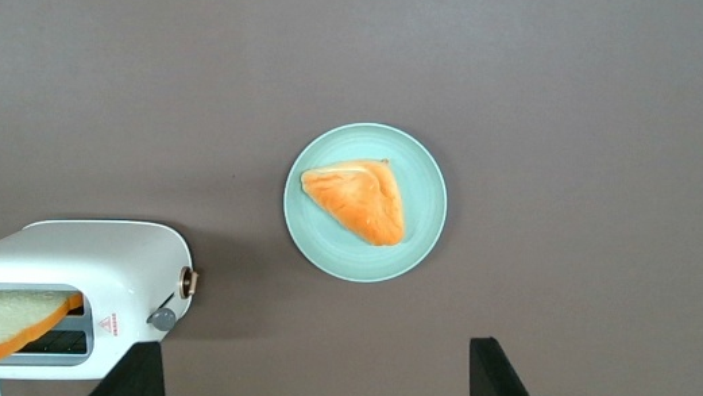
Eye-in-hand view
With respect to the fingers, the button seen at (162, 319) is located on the left.
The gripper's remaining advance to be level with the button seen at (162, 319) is 0.36m.
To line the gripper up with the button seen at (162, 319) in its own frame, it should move 0.19m to the left and 0.16m down.
